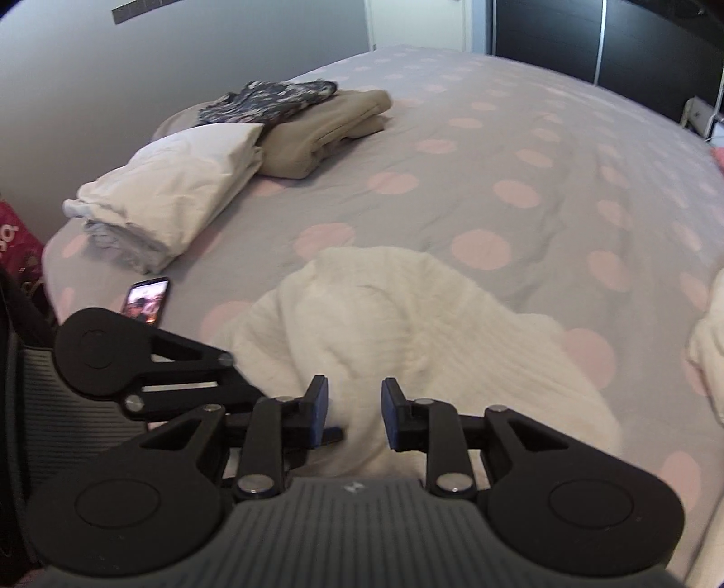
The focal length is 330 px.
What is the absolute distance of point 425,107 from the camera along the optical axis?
67.5 centimetres

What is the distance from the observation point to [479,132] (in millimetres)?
576

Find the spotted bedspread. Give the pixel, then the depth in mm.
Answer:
(497,149), 530 mm

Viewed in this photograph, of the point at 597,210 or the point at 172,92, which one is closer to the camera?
the point at 597,210

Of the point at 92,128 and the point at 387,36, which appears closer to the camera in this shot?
the point at 92,128

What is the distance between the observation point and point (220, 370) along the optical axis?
14.5cm

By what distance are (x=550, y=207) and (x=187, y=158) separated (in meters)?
0.55

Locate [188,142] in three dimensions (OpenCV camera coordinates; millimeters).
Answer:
(-275, -267, 464)

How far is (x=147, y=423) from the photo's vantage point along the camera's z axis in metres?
0.11

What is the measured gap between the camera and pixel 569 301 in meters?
0.32

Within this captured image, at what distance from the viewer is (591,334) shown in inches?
11.47

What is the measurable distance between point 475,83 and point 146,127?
4.829 ft

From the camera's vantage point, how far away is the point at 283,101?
1.725 ft

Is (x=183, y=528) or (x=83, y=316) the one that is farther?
(x=83, y=316)

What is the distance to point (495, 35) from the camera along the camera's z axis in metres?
1.63

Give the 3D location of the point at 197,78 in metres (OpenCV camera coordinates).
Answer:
(-0.826, -1.180, 1.330)

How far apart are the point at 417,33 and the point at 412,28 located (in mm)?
59

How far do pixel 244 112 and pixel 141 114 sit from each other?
120.9 cm
